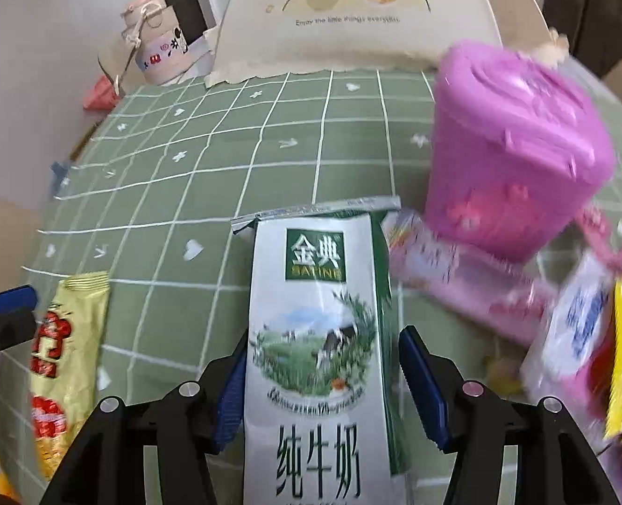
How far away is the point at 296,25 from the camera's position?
0.26 metres

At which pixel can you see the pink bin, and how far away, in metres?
[512, 144], 0.073 metres

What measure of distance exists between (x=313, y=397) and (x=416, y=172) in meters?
0.15

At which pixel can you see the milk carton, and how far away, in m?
[325, 368], 0.094 m

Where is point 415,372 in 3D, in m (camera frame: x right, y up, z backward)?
(0.036, -0.042, -0.090)

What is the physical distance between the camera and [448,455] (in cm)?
9.5

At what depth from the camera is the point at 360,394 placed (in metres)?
0.09

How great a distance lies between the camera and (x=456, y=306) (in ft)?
0.41

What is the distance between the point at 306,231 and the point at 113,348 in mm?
147

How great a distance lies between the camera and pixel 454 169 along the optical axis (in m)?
0.10

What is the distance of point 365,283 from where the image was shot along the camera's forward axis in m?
0.11

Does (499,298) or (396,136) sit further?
(396,136)

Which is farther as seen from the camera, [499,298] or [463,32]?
[463,32]

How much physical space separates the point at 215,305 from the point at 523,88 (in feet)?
0.59

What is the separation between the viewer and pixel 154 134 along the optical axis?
26.9 centimetres

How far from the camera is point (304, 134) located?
21.5 cm

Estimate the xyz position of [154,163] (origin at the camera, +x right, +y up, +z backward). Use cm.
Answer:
(-14.9, 8.5, -23.6)

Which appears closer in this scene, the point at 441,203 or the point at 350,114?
the point at 441,203

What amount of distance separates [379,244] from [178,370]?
0.12 metres
